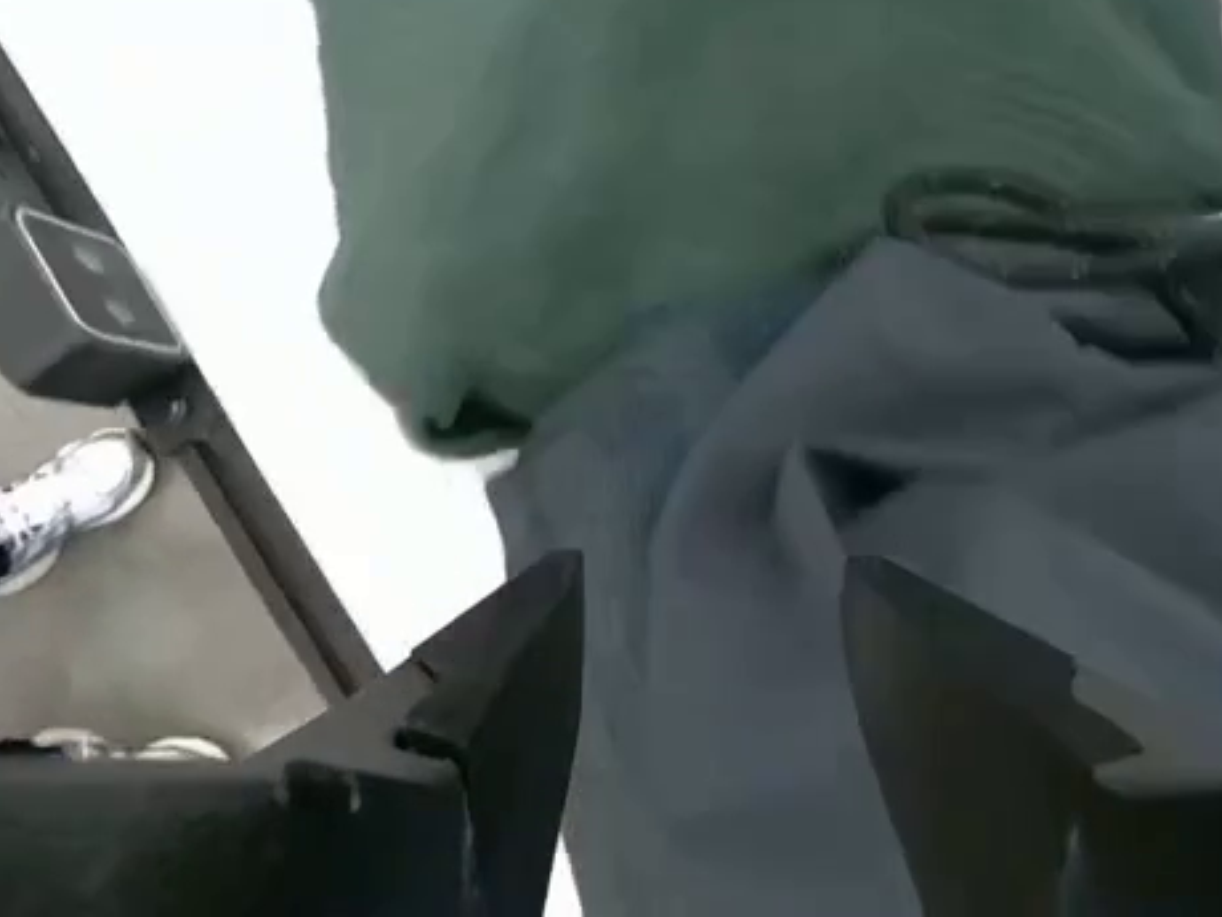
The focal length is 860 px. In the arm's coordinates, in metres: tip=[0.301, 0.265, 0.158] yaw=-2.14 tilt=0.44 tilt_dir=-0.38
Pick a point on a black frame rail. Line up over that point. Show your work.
Black frame rail: at (256, 522)
Going straight down, the gripper lands at: (710, 541)
Gap right in the picture ≈ -0.147 m
Gap up in the picture ≈ 0.005 m
Picture right, in the arm's axes = (cos(yaw), sin(yaw)) = (cos(-2.14), sin(-2.14)) = (-0.539, -0.842)
Picture up, in the arm's axes = (-sin(yaw), cos(yaw)) = (0.842, -0.539)
Move = gap right × picture right + gap up × picture up = -0.147 × (-0.539, -0.842) + 0.005 × (0.842, -0.539) = (0.083, 0.121) m
Goal = tip + move = (0.301, 0.265) + (0.083, 0.121) = (0.384, 0.386) m
Distance to move = √(0.083² + 0.121²) = 0.147 m
Lined up before the move (within 0.02 m)? 0.147 ≥ 0.02, so no
